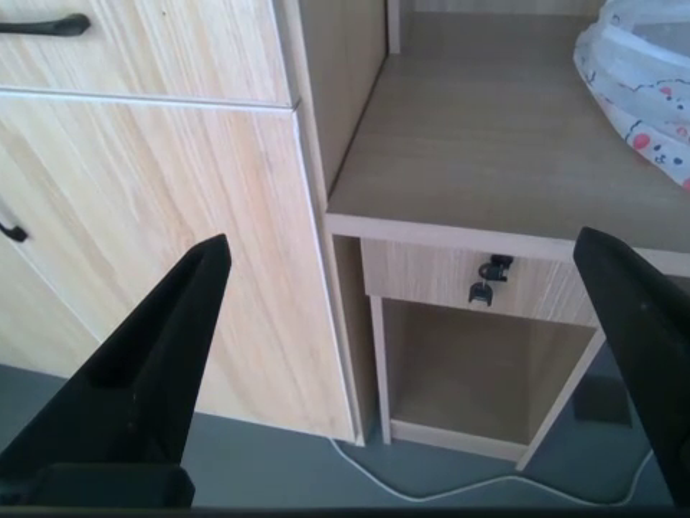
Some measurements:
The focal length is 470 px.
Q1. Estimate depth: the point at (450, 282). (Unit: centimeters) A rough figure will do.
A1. 51 cm

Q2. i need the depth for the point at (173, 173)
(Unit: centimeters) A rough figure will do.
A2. 47 cm

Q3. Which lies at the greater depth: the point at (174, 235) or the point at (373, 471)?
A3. The point at (373, 471)

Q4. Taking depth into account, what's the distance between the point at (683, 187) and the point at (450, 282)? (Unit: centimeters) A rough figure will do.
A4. 24 cm

